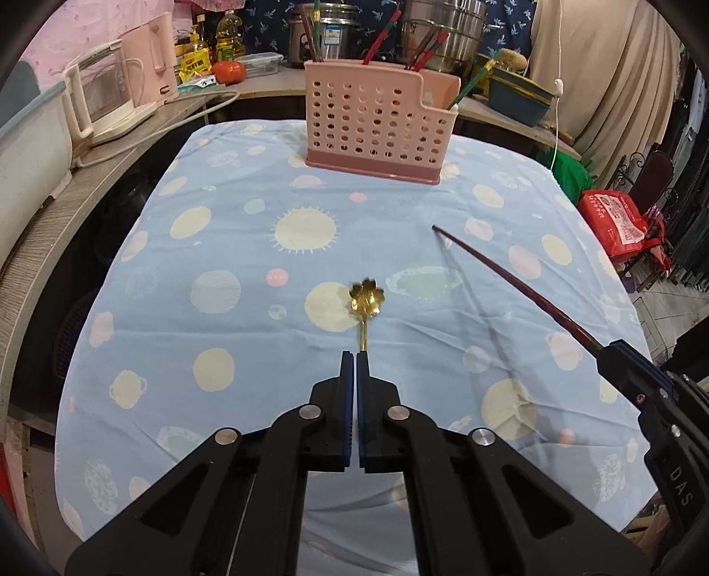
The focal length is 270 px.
### Depth of the spot at pixel (562, 358) from the viewer?
A: 19.9 cm
B: 7.0 cm
C: 11.8 cm
A

### In three-dimensional space, how far apart are the spot at pixel (562, 358) and the spot at pixel (183, 214)?
A: 79.0 cm
B: 44.3 cm
B

### Is the spot at pixel (181, 141) more than 100 cm from where the picture was taken?
A: Yes
B: No
B

